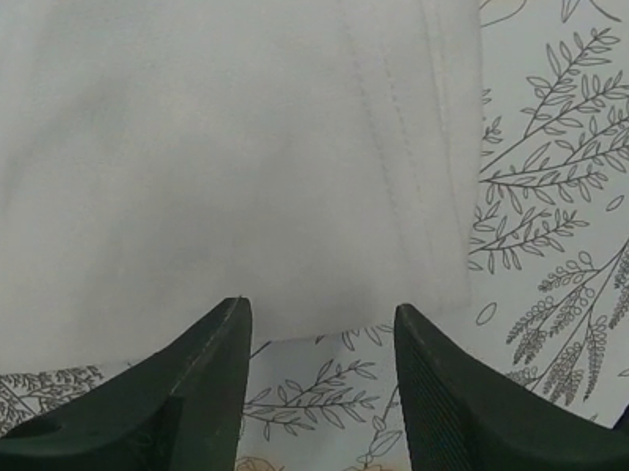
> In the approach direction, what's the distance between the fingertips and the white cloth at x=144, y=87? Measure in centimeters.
Around 3.9 centimetres
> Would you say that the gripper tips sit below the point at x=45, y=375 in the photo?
No
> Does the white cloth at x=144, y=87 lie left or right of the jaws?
Left
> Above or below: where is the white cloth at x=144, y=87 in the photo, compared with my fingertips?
Above
